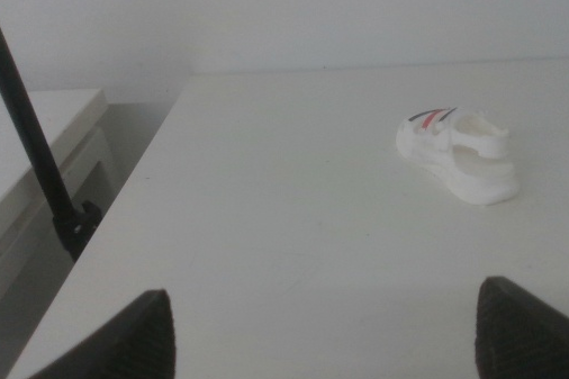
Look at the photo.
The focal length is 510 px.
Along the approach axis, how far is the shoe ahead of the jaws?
29.3 centimeters
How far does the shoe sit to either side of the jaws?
right by 11.5 centimeters
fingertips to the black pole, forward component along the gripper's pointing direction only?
32.7 centimeters
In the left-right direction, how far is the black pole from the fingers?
left by 24.7 centimeters
